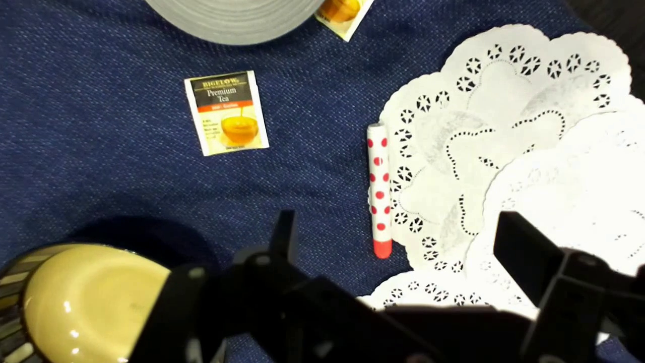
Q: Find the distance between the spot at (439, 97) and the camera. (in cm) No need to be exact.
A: ~30cm
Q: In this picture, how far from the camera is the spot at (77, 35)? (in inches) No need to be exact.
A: ~11in
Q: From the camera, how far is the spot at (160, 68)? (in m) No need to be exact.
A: ~0.29m
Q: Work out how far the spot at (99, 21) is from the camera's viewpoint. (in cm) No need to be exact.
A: ~27cm
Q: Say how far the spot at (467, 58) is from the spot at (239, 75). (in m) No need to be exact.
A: ~0.18m
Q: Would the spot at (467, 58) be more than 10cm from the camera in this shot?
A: yep
